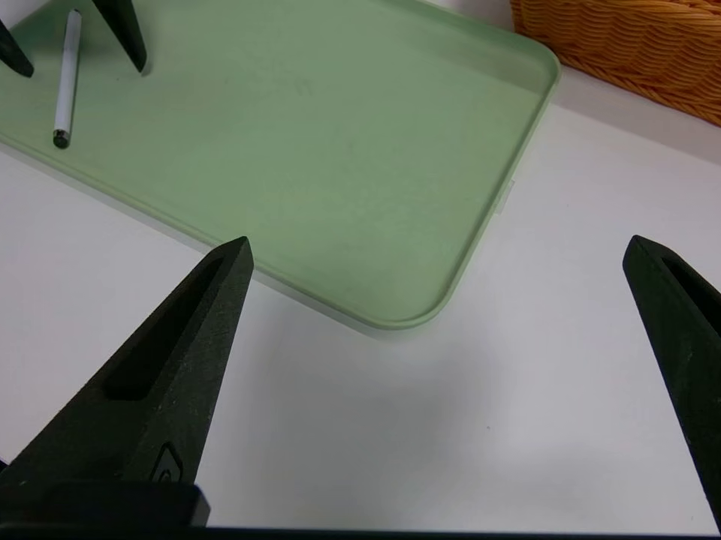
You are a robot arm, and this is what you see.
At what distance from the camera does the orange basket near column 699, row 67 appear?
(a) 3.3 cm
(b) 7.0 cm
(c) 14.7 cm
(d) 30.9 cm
d
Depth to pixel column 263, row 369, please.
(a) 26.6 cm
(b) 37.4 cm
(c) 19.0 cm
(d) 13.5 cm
a
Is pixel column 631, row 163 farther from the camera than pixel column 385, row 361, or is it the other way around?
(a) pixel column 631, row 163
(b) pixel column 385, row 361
a
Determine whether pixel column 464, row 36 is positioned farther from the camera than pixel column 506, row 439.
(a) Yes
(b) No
a
